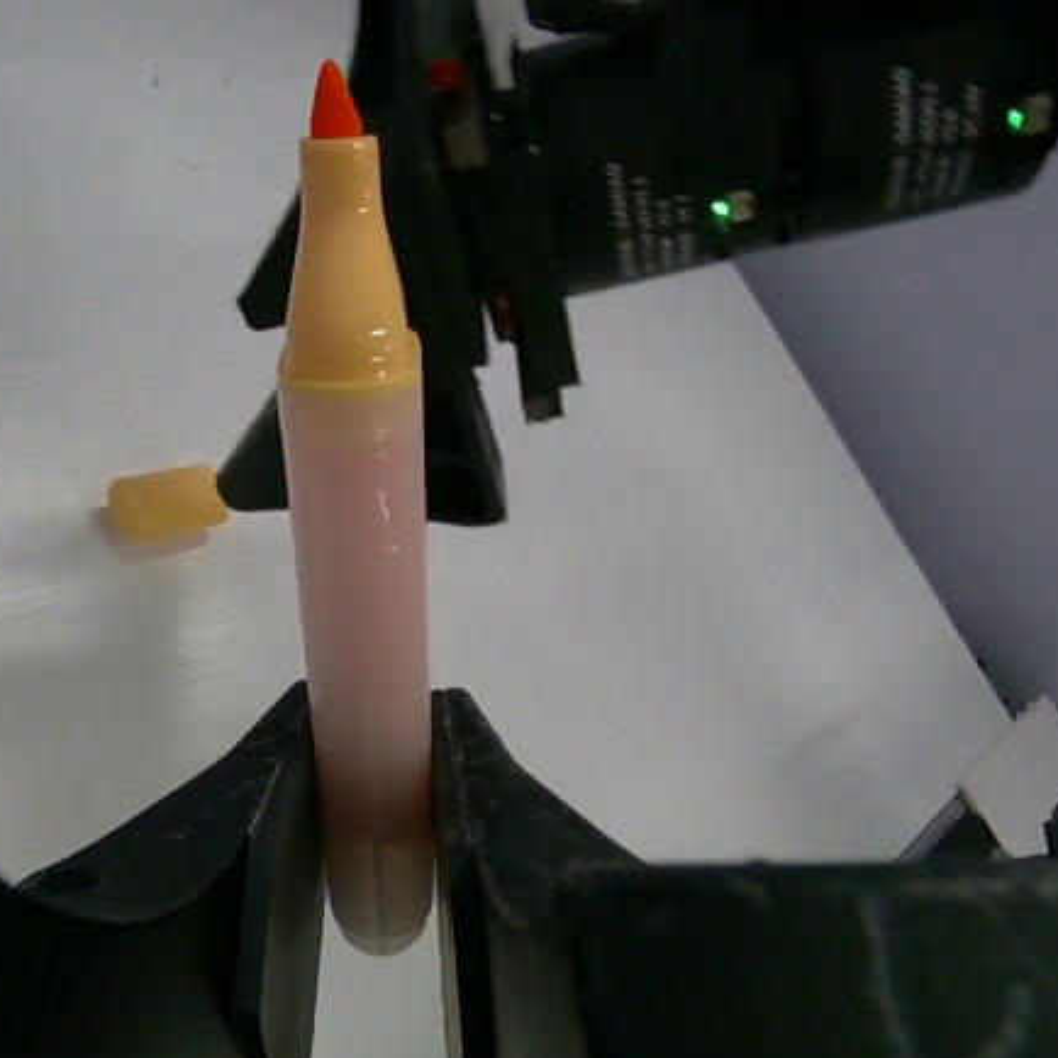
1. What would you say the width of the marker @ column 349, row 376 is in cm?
1.4 cm
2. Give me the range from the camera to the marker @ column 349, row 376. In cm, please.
8.7 cm
